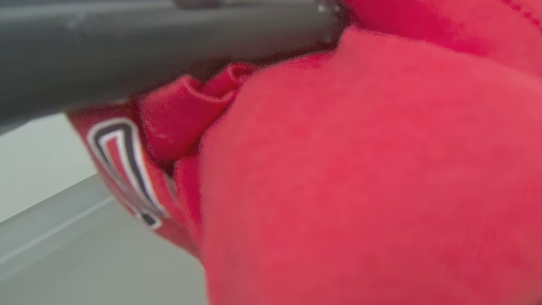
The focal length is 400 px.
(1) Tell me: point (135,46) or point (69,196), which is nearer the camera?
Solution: Point (135,46).
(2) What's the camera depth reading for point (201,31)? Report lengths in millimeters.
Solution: Approx. 66 millimeters.
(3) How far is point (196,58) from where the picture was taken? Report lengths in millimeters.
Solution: Approx. 68 millimeters.
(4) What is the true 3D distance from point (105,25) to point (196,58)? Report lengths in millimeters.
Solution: Approx. 14 millimeters.
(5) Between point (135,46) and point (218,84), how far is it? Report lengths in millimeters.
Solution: Approx. 14 millimeters.
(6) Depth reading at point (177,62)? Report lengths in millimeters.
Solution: Approx. 68 millimeters.
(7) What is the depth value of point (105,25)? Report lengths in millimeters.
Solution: Approx. 64 millimeters.
